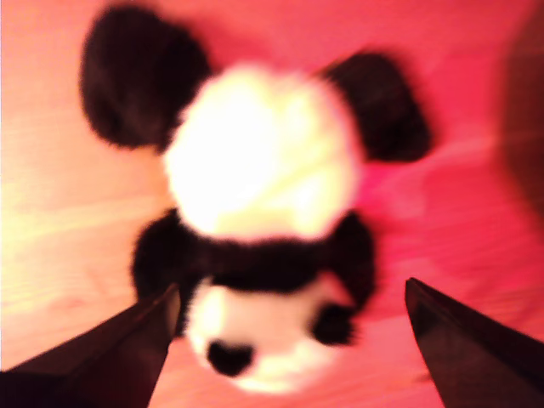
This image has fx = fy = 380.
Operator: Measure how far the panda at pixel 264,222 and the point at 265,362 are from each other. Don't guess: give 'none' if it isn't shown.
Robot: 6.1 cm
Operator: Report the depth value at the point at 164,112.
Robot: 15.3 cm
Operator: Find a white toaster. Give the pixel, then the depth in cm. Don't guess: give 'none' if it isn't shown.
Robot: none
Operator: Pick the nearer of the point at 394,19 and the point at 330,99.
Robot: the point at 330,99
